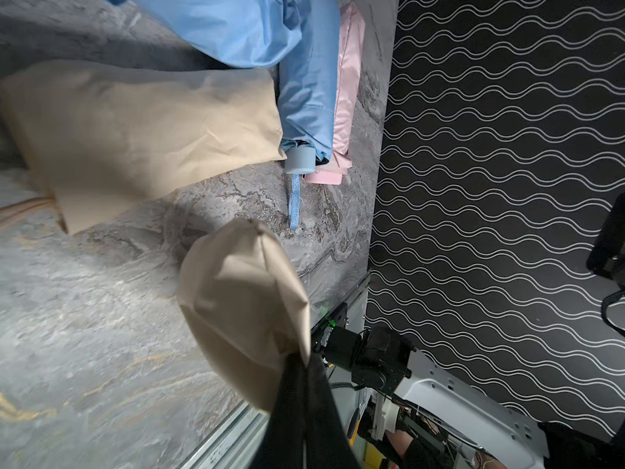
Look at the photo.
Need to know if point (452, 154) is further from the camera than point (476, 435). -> yes
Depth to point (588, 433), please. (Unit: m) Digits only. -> 0.584
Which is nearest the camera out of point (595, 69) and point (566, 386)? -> point (595, 69)
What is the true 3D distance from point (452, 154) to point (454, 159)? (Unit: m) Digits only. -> 0.012
